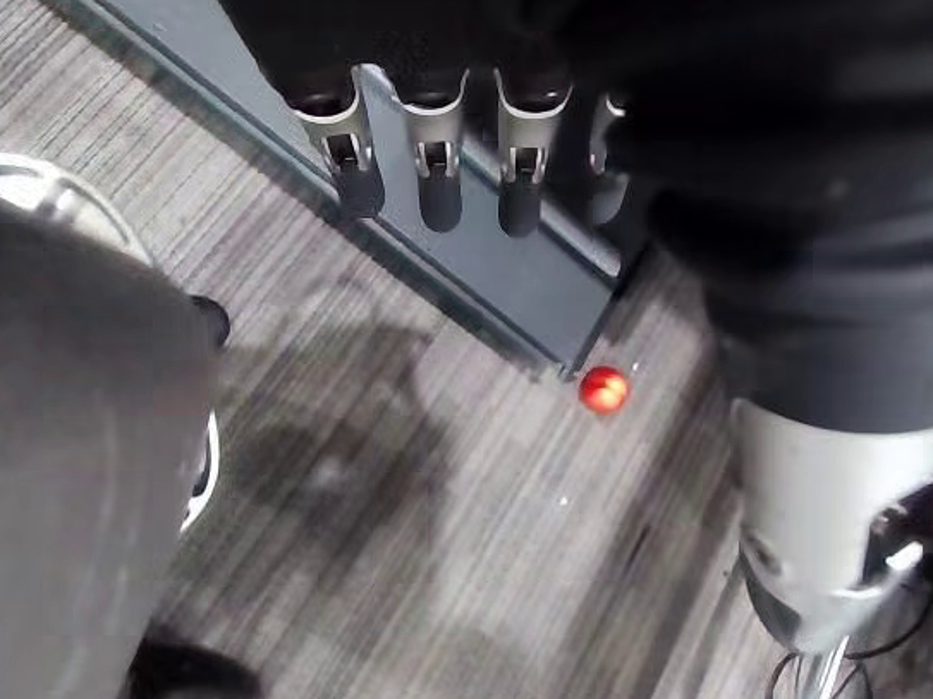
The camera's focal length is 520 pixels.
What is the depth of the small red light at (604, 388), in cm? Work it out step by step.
Physical size ≈ 6.2 cm
Opposite edges: (587, 406), (620, 373)
Size in pixels = sqrt((620 - 587)^2 + (406 - 373)^2) = 47 px
Depth = focal length * physical size / size in pixels = 520 * 6.2 / 47 = 68.6 cm
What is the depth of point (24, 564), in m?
0.13
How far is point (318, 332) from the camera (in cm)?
58.8
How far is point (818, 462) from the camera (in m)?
0.09
